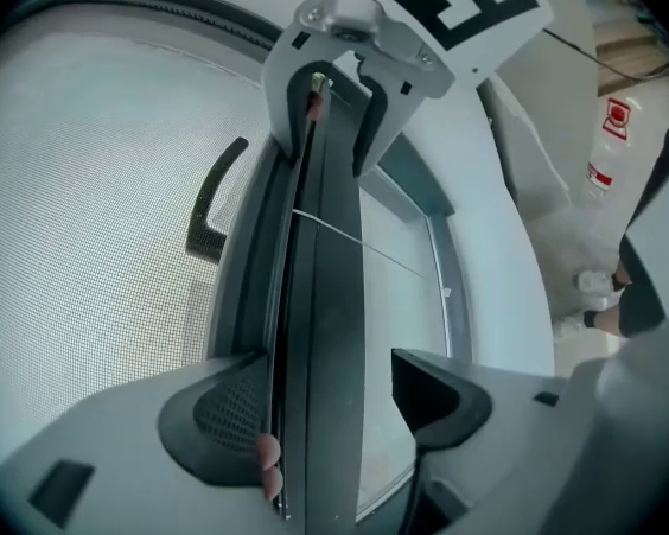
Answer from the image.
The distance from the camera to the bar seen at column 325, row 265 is 15.3 cm.
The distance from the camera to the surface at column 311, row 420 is 10.4 cm.
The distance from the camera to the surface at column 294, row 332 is 10.9 cm.
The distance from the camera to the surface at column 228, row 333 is 7.7 cm.
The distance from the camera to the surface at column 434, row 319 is 55.3 cm.
